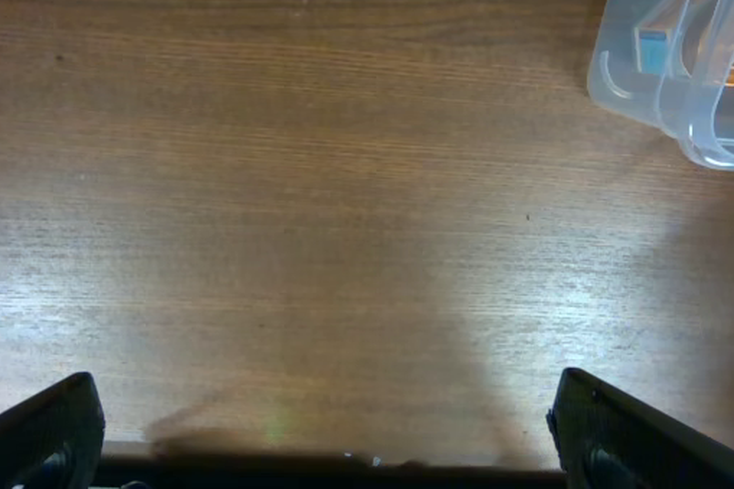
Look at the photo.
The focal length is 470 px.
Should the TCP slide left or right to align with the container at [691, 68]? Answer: right
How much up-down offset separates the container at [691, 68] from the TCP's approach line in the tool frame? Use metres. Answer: up by 0.052
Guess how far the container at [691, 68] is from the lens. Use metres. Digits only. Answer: 0.164
